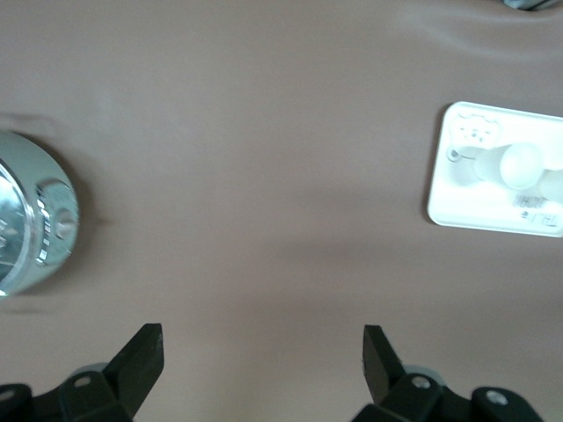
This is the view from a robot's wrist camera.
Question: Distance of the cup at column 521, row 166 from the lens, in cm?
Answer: Maybe 55.4 centimeters.

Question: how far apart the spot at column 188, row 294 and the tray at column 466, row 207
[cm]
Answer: Around 53.4 centimeters.

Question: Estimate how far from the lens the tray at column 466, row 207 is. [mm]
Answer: Depth: 635 millimeters.

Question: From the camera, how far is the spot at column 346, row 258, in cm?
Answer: About 62.5 centimeters.

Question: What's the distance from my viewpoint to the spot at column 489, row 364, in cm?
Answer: The depth is 69.8 centimeters.

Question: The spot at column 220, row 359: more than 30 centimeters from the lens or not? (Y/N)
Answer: Y

